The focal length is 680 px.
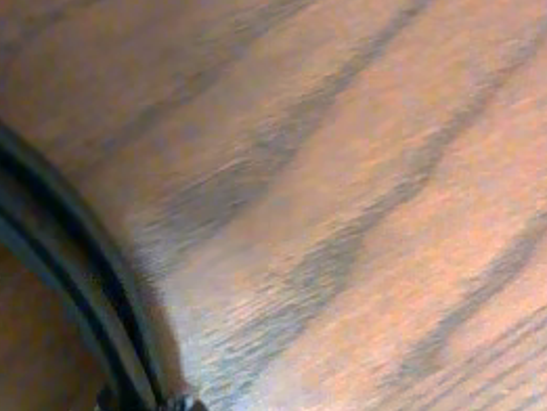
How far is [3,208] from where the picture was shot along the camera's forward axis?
0.080 metres

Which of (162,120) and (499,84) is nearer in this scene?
(162,120)

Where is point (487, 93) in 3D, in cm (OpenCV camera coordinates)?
(3.0, -1.6, 10.9)

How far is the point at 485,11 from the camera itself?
106mm

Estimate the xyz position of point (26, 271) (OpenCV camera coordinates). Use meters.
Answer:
(-0.032, 0.009, 0.084)

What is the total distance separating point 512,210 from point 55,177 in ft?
0.234

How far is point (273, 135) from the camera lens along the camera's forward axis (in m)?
0.095

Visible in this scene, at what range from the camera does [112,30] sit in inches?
3.26

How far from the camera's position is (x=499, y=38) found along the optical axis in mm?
108

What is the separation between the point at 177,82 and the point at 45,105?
17 millimetres

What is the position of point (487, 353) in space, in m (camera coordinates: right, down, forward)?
(0.034, 0.024, 0.120)

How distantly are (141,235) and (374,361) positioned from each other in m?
0.044

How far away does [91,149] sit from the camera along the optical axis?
0.085 metres

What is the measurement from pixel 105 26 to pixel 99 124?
0.040 feet

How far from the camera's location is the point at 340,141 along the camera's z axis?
100 mm

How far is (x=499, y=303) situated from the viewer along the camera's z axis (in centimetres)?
11.9

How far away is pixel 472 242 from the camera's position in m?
0.114

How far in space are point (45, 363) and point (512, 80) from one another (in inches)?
3.13

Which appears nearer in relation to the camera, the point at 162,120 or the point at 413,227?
the point at 162,120
